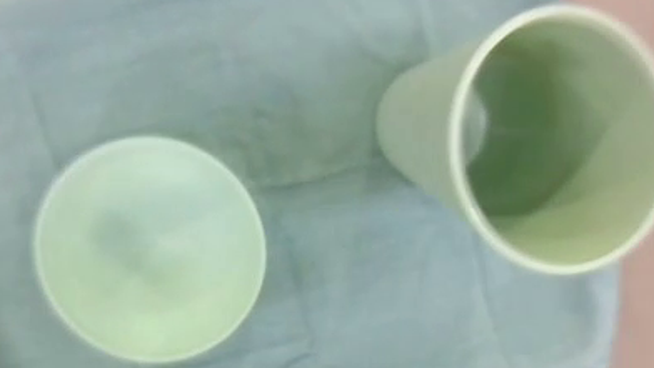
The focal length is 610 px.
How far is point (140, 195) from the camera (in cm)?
31.6
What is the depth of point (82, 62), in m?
0.317
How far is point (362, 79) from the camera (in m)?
0.336
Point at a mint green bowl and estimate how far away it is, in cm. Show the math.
Position in the image: (149, 227)
Edge pixels: (150, 137), (150, 362)
Apparent span = 362 - 137 = 225 px
Actual span: about 11.7 cm
Depth = focal length * actual span / apparent span = 610 * 11.7 / 225 = 31.7 cm
